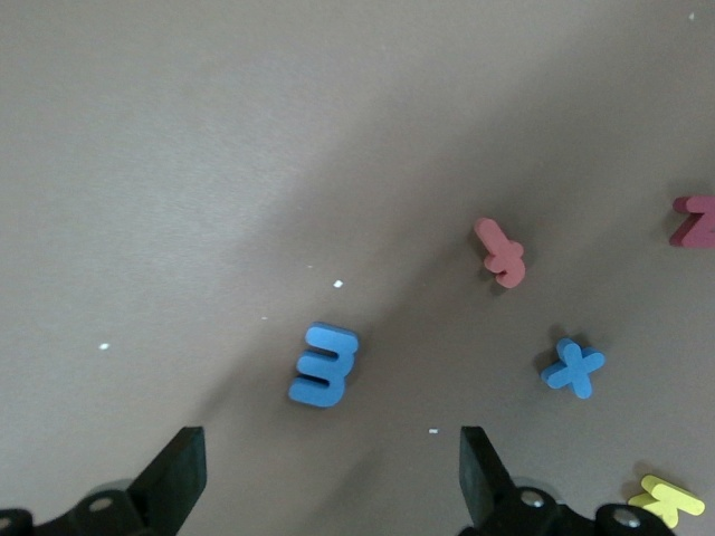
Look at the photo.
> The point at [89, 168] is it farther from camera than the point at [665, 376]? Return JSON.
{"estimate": false}
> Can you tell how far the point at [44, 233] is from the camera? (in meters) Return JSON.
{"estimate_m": 0.184}
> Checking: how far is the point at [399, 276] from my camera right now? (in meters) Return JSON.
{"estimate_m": 0.199}
